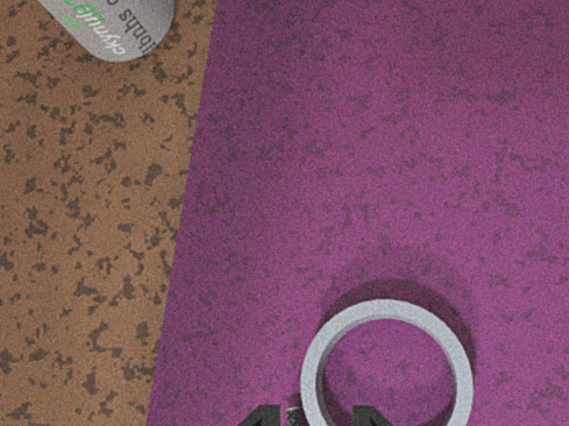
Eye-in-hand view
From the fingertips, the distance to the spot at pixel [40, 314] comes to 32 centimeters.
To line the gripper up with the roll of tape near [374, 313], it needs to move 3 centimeters to the right.
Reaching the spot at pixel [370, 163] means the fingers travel 3 centimeters to the right, 2 centimeters up and 26 centimeters forward.
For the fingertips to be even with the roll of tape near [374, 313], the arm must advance 19 centimeters.
